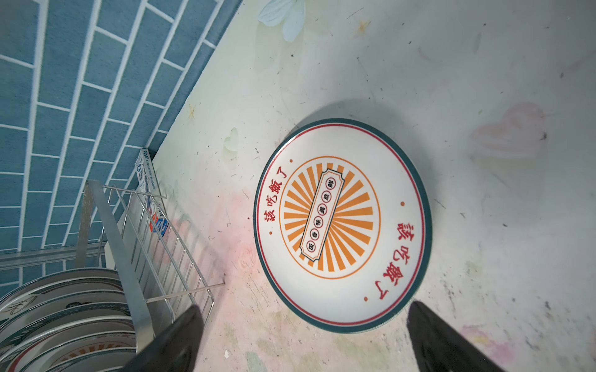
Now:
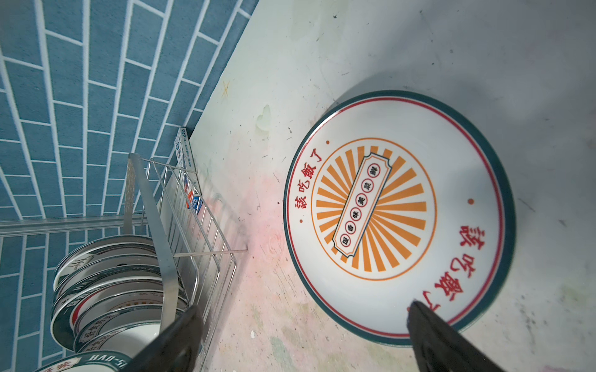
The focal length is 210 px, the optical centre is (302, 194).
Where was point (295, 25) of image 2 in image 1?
[258, 59]
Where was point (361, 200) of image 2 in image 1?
[322, 209]
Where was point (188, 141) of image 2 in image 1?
[151, 162]
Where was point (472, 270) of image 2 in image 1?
[408, 257]
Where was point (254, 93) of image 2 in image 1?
[221, 117]
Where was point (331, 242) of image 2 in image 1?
[298, 249]
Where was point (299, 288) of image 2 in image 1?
[271, 298]
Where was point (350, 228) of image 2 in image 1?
[314, 234]
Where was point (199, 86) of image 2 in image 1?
[163, 108]
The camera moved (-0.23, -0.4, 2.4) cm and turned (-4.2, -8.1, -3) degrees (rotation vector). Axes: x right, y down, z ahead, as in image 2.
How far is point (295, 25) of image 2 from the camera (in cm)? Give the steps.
In image 1: (258, 59)
Lens distortion: small, but non-square pixels can throw off triangulation
Depth ≈ 24.8 cm
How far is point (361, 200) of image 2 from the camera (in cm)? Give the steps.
In image 1: (322, 209)
Lens distortion: small
Without the rotation = (322, 209) rotated by (4.2, 8.1, 3) degrees = (352, 196)
Disparity in x = 352 − 361 = -9 px, too small to triangulate
Depth ≈ 17.9 cm
